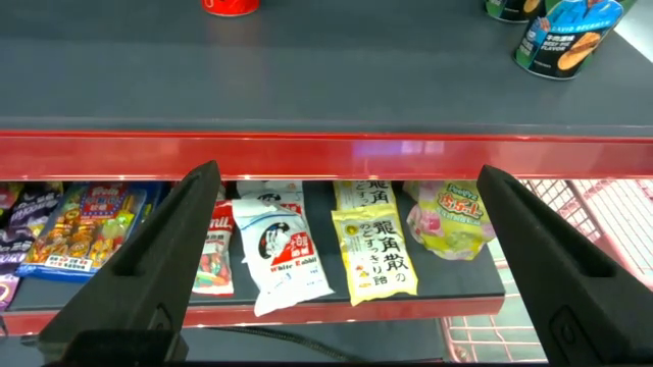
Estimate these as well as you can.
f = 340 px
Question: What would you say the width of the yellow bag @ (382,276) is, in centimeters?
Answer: About 12.0 cm, judging by the image.

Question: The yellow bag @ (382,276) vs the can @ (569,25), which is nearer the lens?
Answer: Pretty sure it's the can.

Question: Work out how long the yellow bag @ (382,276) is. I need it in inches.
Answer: It's about 7.0 in long.

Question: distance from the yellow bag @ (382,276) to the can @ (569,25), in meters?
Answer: About 0.436 m.

